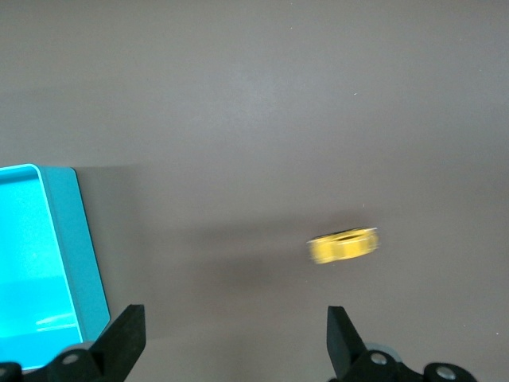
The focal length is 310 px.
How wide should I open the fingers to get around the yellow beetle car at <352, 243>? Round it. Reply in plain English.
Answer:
To fit around the yellow beetle car at <352, 243>, the fingers should spread 0.05 metres.
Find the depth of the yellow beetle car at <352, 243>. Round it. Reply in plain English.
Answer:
The yellow beetle car at <352, 243> appears at a camera distance of 0.52 metres.
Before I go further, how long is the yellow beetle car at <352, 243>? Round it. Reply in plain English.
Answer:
Along its longest axis, the yellow beetle car at <352, 243> measures 0.12 metres.
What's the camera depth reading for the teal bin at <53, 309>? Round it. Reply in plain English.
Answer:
The scene depth at the teal bin at <53, 309> is 0.59 metres.
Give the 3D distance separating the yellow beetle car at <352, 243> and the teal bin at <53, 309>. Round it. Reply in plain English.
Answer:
distance from the yellow beetle car at <352, 243> to the teal bin at <53, 309> is roughly 0.57 metres
